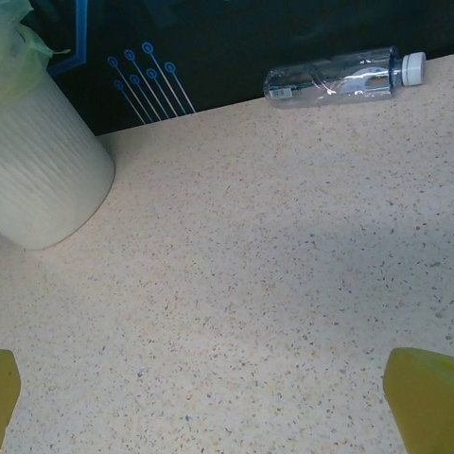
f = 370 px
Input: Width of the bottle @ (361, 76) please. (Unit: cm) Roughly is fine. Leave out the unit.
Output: 6
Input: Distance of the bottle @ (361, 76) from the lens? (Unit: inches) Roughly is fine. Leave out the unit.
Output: 16
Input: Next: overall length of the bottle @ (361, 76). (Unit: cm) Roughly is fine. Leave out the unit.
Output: 18
